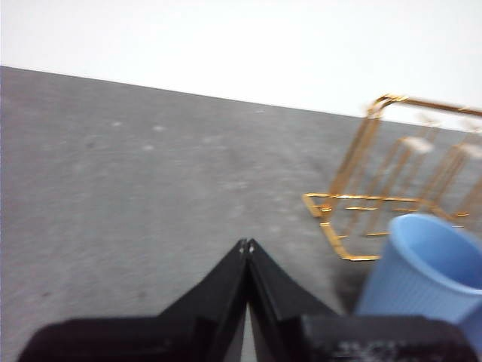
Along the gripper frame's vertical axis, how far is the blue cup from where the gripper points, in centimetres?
Down: 7.0 cm.
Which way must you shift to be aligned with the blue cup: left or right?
Right.
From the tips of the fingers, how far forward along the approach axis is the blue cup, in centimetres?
About 8.4 cm.
